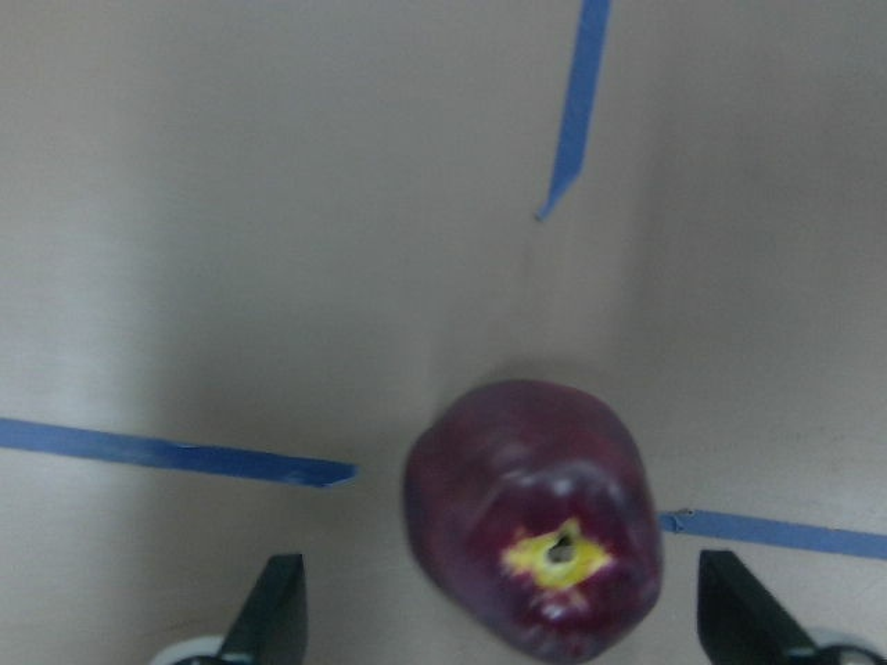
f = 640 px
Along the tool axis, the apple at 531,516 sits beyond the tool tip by 1.4 centimeters.
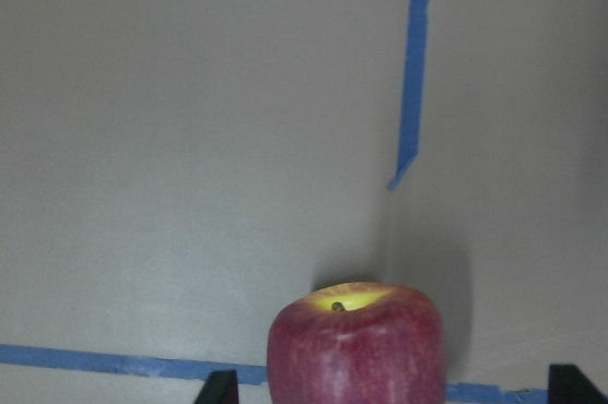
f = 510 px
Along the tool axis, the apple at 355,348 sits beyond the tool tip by 3.4 centimeters.
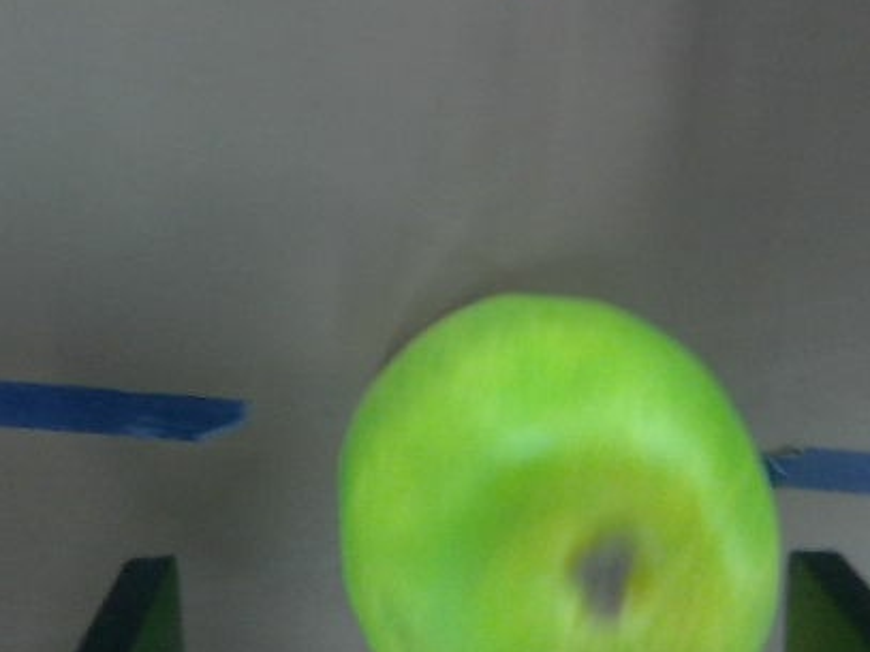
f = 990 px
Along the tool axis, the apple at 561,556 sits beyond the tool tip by 1.6 centimeters.
